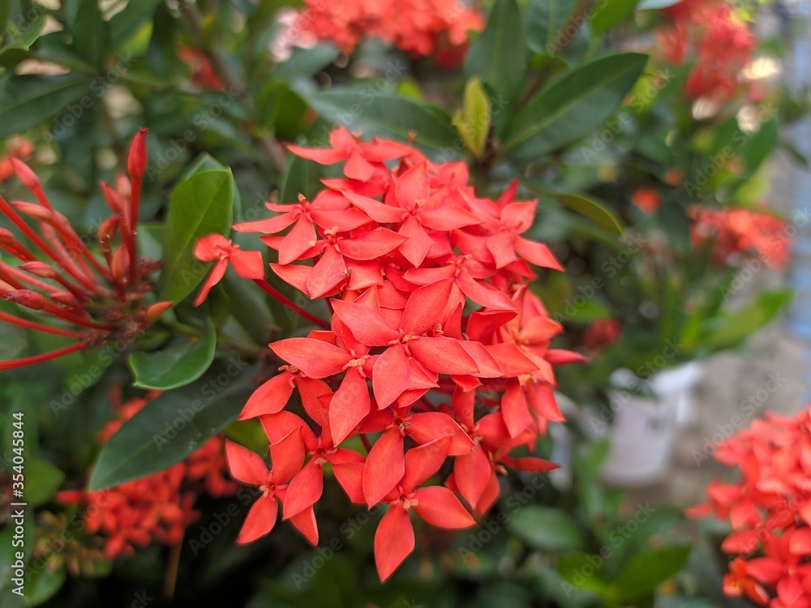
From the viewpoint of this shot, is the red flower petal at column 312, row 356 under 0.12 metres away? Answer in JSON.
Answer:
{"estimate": false}
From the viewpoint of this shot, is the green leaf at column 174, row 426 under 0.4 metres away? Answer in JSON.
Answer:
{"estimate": true}
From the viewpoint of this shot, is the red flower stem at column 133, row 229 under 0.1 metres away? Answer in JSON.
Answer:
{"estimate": false}
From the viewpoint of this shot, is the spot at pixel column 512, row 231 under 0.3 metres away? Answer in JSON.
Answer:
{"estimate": true}
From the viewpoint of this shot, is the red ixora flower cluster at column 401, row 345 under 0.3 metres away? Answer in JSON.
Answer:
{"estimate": true}
